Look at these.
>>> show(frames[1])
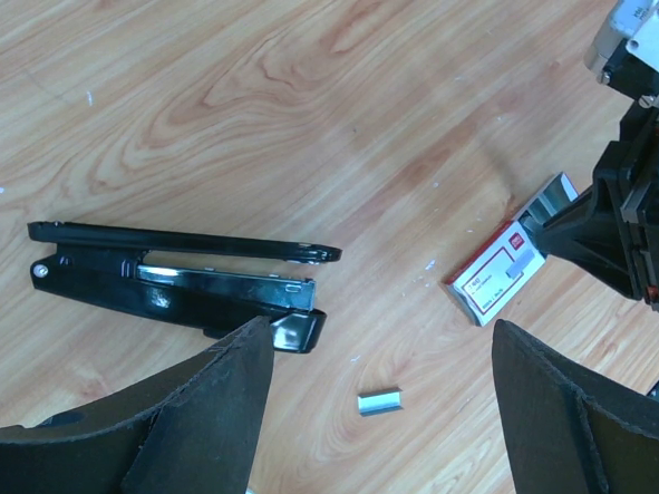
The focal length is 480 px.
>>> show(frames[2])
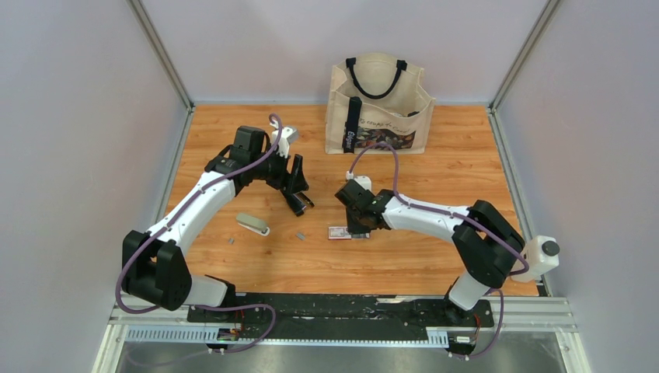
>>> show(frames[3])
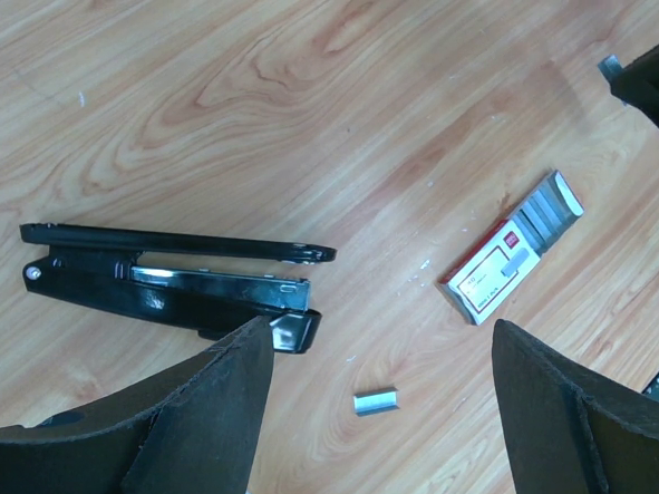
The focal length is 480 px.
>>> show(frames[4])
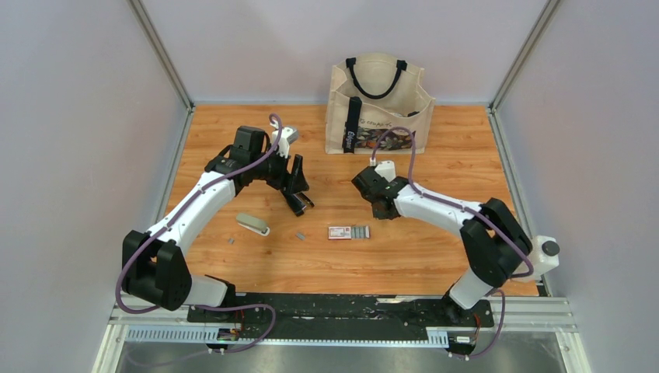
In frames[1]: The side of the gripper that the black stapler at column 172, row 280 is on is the left.
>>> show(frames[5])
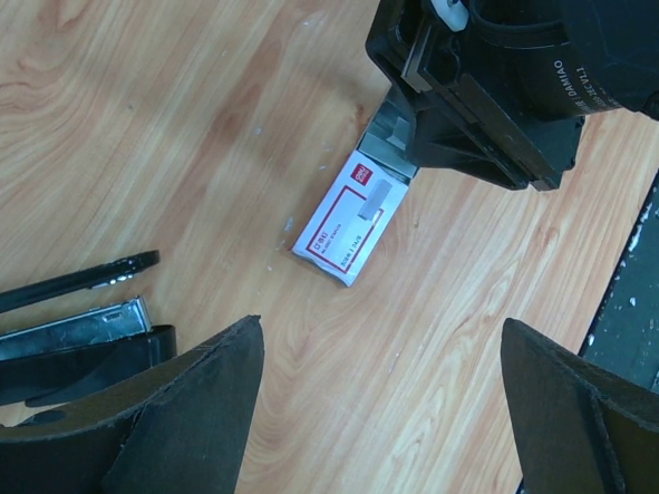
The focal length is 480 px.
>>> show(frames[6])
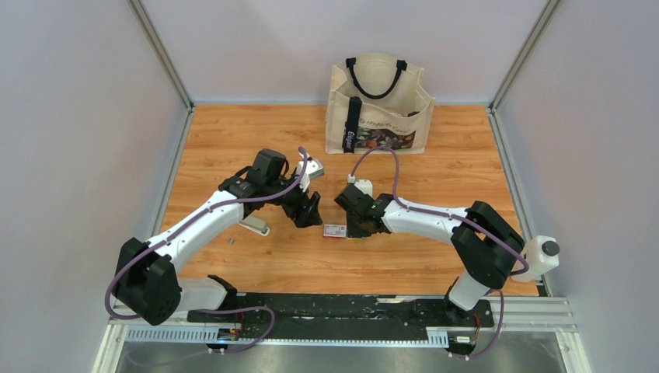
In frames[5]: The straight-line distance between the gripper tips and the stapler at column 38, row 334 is 172mm.
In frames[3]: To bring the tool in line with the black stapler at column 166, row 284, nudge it left.
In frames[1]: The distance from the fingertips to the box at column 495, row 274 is 197mm.
